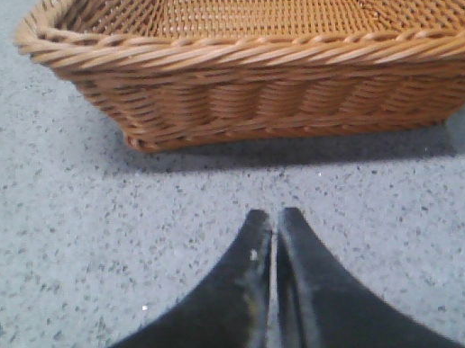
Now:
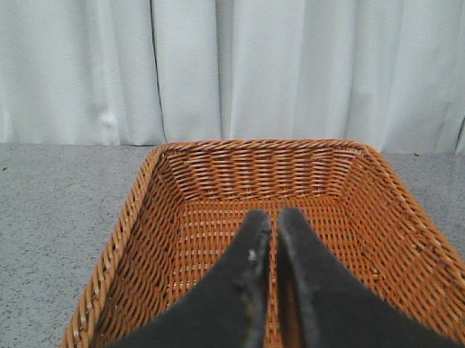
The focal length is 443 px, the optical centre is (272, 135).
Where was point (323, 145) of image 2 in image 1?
out of view
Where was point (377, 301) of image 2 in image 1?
on the gripper
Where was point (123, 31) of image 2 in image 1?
out of view
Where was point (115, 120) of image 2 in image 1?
out of view
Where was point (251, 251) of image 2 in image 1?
on the gripper
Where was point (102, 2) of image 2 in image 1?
out of view
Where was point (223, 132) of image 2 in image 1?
out of view
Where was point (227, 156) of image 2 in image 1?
out of view
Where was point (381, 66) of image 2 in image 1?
out of view
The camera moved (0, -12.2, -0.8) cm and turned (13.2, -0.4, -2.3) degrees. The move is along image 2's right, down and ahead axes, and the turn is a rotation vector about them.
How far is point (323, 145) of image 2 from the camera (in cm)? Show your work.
Same point in image 1: out of view, so can't triangulate
Depth by eye ~ 48.9 cm
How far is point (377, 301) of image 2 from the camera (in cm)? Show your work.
Same point in image 1: it moves with the camera, so can't triangulate
Depth by eye ~ 6.9 cm
